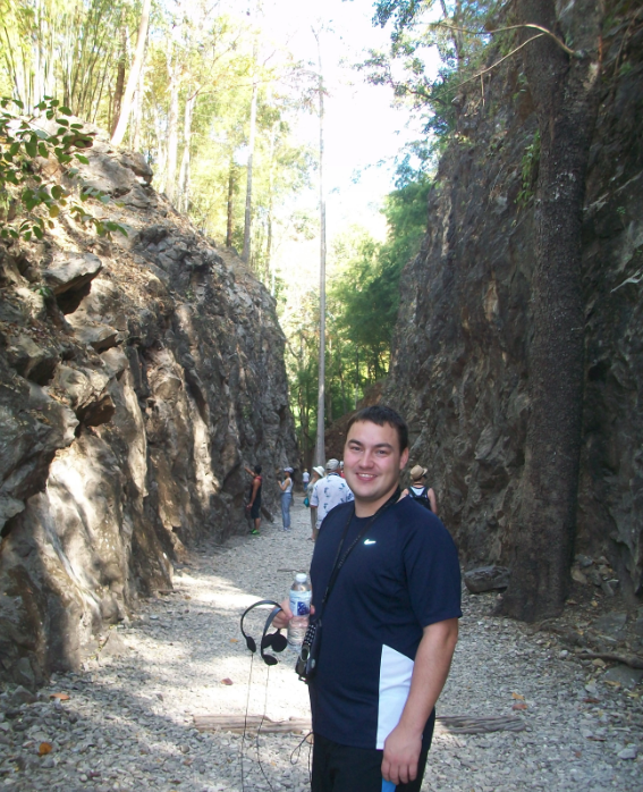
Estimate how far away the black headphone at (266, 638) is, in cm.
290.2
